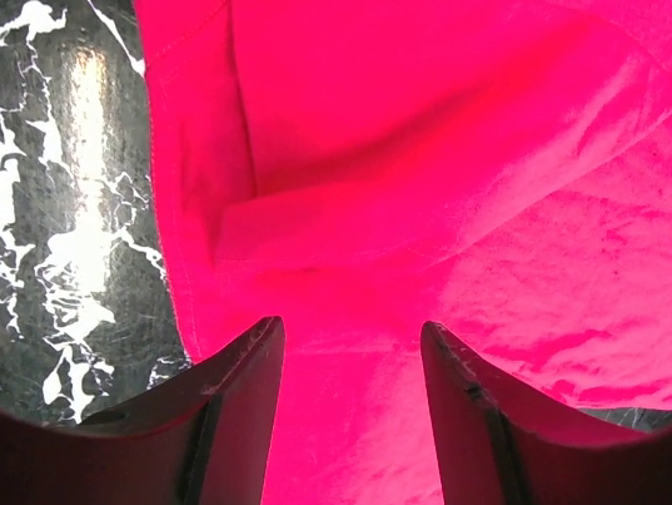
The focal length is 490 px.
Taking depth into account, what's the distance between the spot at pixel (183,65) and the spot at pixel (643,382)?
approx. 32.9cm
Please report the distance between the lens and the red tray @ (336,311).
not in the image
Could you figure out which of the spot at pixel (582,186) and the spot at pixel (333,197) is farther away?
the spot at pixel (582,186)
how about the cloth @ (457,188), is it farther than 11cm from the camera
yep
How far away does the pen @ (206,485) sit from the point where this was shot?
not in frame
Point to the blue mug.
not in frame
